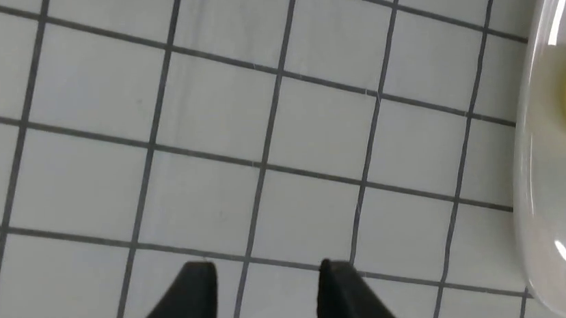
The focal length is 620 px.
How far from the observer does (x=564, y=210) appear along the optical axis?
308mm

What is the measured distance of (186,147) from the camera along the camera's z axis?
24.8 centimetres

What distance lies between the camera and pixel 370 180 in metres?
0.278

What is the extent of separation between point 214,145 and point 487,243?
14.2 centimetres

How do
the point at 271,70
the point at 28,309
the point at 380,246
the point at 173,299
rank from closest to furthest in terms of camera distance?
the point at 173,299 < the point at 28,309 < the point at 271,70 < the point at 380,246

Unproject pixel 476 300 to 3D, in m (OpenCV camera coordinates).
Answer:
(0.091, 0.067, 0.303)

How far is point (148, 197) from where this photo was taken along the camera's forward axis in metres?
0.245

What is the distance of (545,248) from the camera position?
304 millimetres

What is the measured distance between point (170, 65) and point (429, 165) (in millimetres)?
127

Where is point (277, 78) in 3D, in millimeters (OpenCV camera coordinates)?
(-2, -34, 259)

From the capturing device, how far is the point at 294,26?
259mm

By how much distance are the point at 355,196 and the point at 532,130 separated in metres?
0.091

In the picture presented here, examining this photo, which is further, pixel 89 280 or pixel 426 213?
pixel 426 213

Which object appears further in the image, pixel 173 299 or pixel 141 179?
pixel 141 179

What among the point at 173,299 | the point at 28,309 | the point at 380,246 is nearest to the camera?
the point at 173,299

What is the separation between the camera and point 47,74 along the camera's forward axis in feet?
0.748

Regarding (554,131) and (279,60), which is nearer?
(279,60)

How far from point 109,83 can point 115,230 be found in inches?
2.28

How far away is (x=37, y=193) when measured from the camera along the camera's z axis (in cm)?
23.0

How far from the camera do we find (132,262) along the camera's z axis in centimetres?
24.5

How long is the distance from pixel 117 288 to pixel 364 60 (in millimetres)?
142

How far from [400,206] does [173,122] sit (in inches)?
4.34

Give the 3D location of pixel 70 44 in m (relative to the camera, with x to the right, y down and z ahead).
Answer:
(-0.081, -0.044, 0.230)
